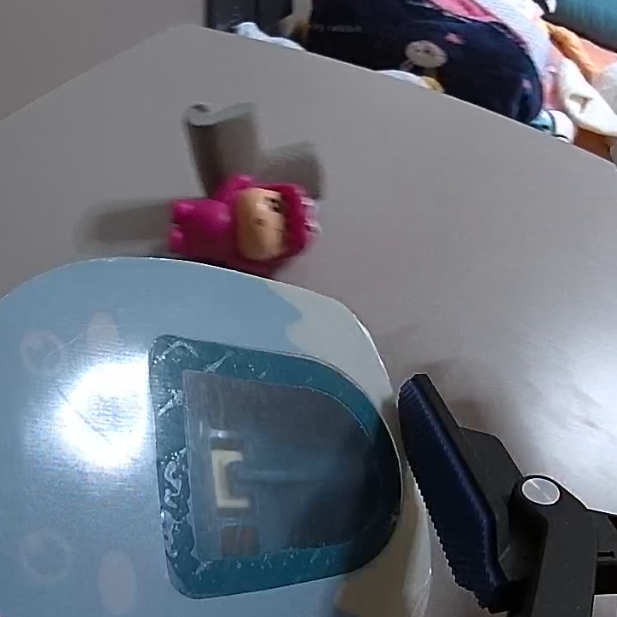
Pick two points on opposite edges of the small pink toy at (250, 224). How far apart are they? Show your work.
Actual size ≈ 6.2 cm
Endpoints: (171, 209), (311, 236)
Size in pixels = √((311 - 171)² + (236 - 209)²) = 143 px
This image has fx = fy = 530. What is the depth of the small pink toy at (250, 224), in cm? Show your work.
Distance = focal length × actual size / size in pixels = 530 × 6.2 / 143 = 23.0 cm
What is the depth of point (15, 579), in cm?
5.5
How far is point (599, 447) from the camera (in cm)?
18.3
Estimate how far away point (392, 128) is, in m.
0.348
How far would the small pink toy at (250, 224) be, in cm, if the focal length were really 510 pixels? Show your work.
Distance = focal length × actual size / size in pixels = 510 × 6.2 / 143 = 22.1 cm
